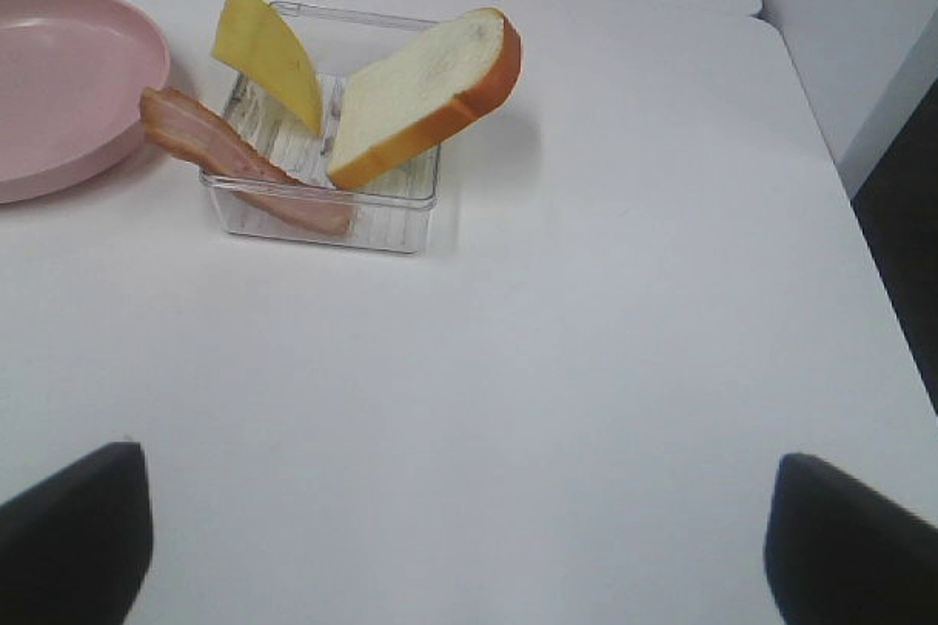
the crust near (472, 103) camera depth	42.9 centimetres.
the crust near (472, 103) offset left or right of the fingertips	1.0 centimetres right.
three-part TCP move to the yellow cheese slice near (256, 42)	12.4 centimetres left, then 5.2 centimetres up, then 42.0 centimetres forward.
gripper-frame up/down to the bread slice near (455, 73)	3.8 centimetres up.
Wrist-cam up/down from the tool axis toward the crust near (472, 103)	Up.
